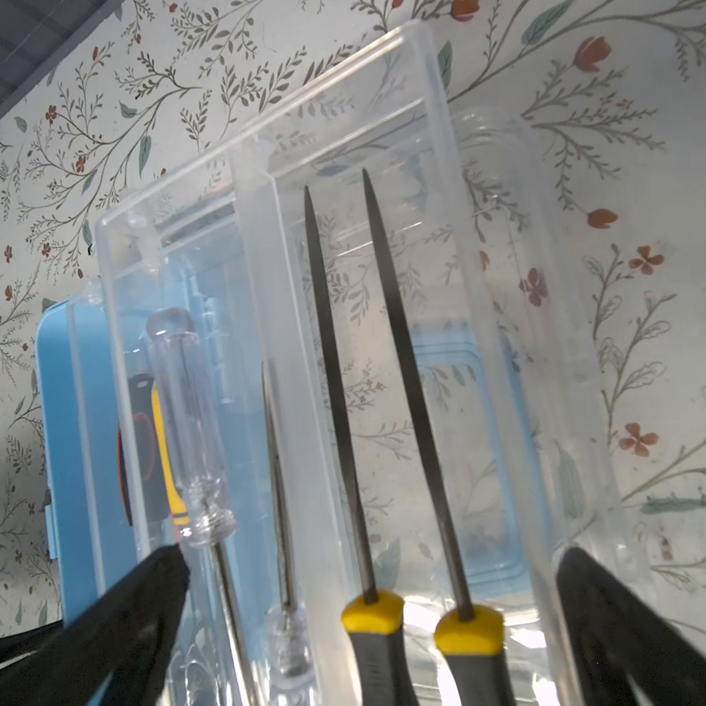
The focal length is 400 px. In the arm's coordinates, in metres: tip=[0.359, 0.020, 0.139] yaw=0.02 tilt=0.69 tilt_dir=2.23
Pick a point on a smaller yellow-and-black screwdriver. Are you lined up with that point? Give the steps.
Smaller yellow-and-black screwdriver: at (486, 665)
Spot straight below the gripper: (471, 461)
Offset right in the picture ≈ 0.023 m
Offset up in the picture ≈ -0.027 m
Picture right, in the arm's axes = (cos(yaw), sin(yaw)) = (cos(0.02), sin(0.02)) = (1.000, 0.020)
Picture up, in the arm's axes = (-sin(yaw), cos(yaw)) = (-0.020, 1.000)
Move = offset right * picture right + offset up * picture up = 0.023 * (1.000, 0.020) + (-0.027) * (-0.020, 1.000) = (0.024, -0.027) m
Target = tip + move = (0.359, 0.020) + (0.024, -0.027) = (0.383, -0.007) m
Length of the move = sqrt(0.024^2 + (-0.027)^2) = 0.036 m
Lined up (within 0.02 m)? 0.036 >= 0.02, so no
